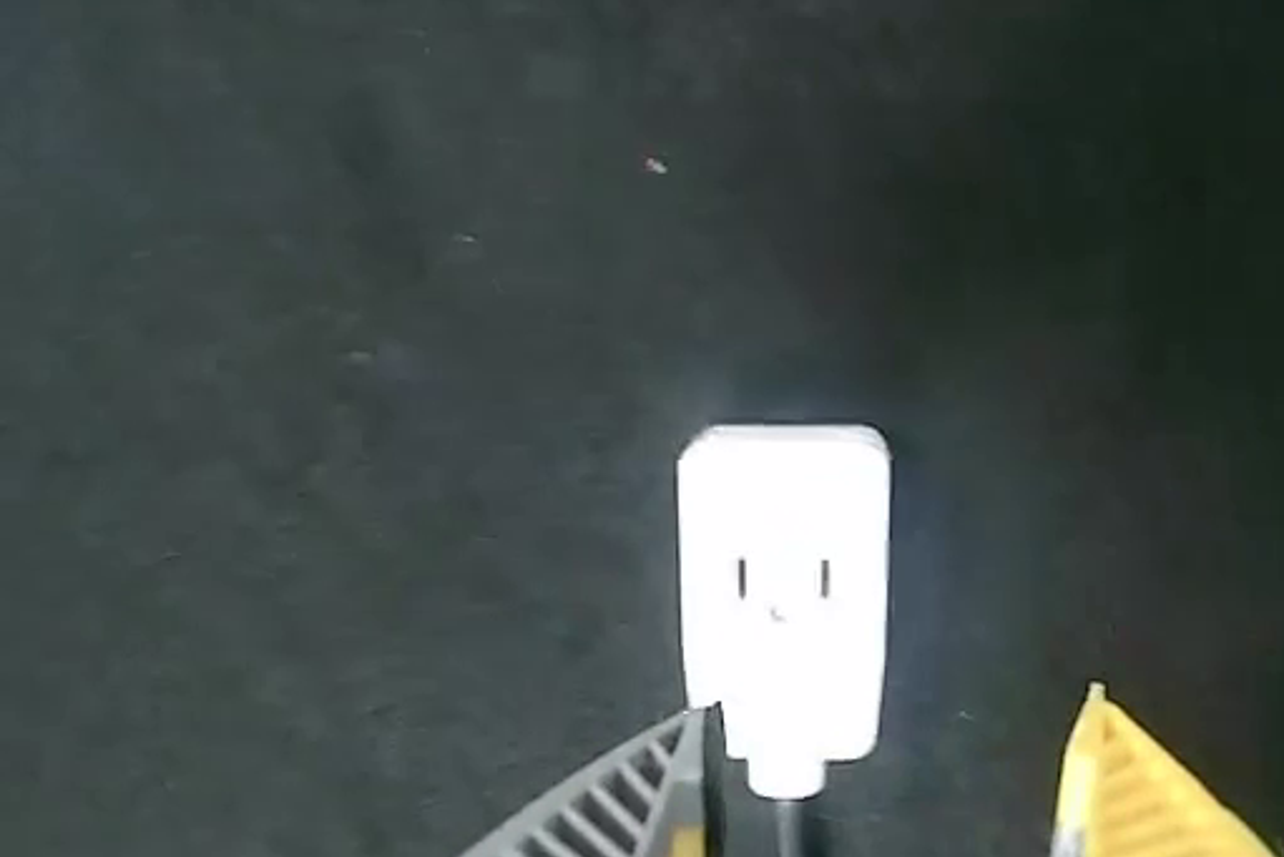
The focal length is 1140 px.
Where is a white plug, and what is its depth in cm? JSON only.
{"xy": [785, 503], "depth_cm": 16.1}
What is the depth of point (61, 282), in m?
0.183
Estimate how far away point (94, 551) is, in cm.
19.3
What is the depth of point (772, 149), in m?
0.170
